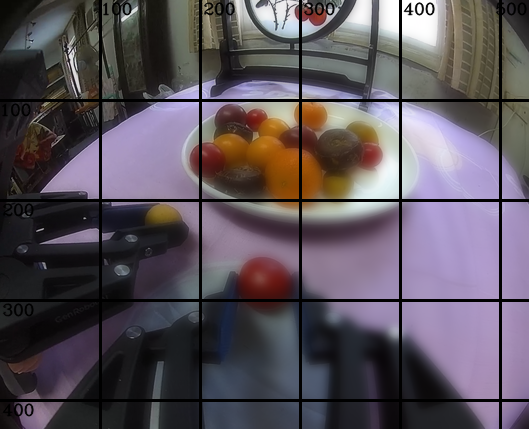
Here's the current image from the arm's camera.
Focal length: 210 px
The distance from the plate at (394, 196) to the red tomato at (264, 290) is 12.1 cm.
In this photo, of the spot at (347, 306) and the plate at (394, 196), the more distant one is the plate at (394, 196).
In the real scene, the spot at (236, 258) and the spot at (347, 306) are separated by 8.6 cm, point to point.
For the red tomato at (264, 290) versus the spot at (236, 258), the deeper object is the spot at (236, 258).
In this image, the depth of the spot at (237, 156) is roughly 19.4 cm.
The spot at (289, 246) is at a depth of 15.5 cm.
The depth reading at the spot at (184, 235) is 13.9 cm.
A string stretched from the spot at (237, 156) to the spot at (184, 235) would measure 9.4 cm.
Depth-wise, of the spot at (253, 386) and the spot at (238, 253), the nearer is the spot at (253, 386).
